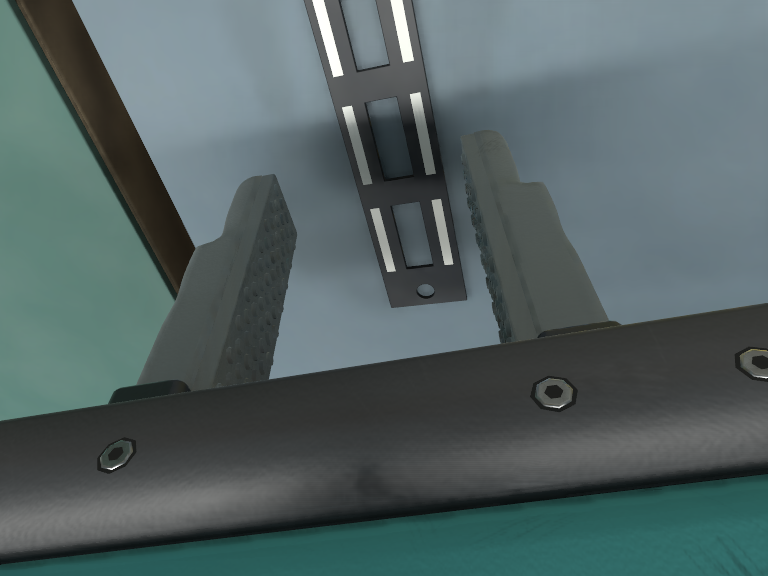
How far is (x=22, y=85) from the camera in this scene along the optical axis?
0.181m

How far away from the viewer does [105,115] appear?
0.202 m

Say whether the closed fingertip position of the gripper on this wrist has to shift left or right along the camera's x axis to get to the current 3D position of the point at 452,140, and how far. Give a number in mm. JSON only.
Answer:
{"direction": "right", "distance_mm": 24}

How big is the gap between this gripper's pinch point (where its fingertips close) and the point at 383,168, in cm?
3.4

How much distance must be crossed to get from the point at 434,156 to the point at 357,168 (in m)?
0.025

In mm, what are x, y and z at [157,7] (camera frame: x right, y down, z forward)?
(-65, -81, 161)

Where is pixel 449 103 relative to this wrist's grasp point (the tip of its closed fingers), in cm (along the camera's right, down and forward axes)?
(2.2, -2.8, 1.7)

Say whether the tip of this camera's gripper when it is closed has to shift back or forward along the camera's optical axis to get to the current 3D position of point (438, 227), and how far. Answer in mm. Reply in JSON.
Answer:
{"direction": "forward", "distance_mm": 40}

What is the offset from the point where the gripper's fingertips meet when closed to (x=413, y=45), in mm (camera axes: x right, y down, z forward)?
(11, -41, 7)

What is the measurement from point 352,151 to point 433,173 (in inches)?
1.05

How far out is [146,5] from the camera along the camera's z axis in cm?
16.2

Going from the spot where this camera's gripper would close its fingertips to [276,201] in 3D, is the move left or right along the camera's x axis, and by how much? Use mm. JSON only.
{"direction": "left", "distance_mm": 25}

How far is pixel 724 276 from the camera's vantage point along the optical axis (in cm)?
19.0

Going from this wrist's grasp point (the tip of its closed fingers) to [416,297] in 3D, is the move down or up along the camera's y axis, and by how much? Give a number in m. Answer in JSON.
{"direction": "down", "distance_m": 0.030}

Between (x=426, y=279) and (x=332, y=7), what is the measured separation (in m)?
0.094

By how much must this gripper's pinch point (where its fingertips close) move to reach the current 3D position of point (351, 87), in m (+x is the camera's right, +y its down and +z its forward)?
(-0.007, -0.032, 0.016)

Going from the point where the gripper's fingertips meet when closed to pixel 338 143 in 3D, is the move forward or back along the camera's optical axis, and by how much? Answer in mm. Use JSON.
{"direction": "forward", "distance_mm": 29}

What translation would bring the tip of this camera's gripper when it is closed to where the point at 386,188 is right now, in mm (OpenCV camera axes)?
(3, -6, 34)

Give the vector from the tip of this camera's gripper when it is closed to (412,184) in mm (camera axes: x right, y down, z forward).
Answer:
(12, -7, 32)

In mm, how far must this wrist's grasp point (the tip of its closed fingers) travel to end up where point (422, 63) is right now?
40
